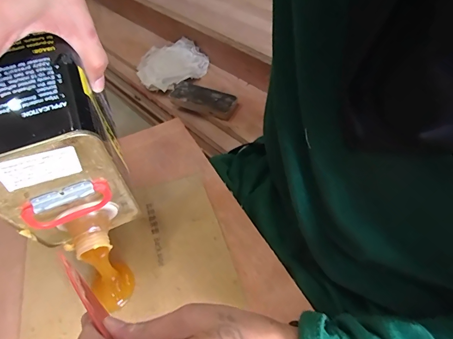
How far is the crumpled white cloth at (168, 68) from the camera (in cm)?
83.6
